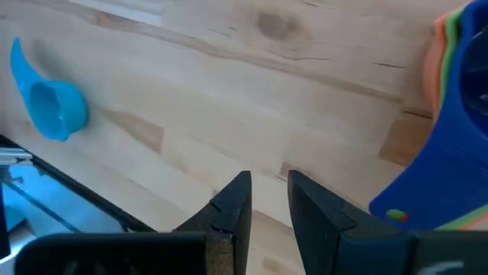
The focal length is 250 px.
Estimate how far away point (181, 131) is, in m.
0.25
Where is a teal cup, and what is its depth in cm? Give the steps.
Position in the image: (49, 107)
Opposite edges: (11, 62), (78, 130)
Size in the image = sqrt((78 - 11)**2 + (130 - 62)**2) = 95 px
Physical size ~ 11.6 cm
Depth = focal length * physical size / size in the image = 250 * 11.6 / 95 = 30.5 cm
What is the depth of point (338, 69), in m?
0.17
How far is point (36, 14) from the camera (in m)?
0.29
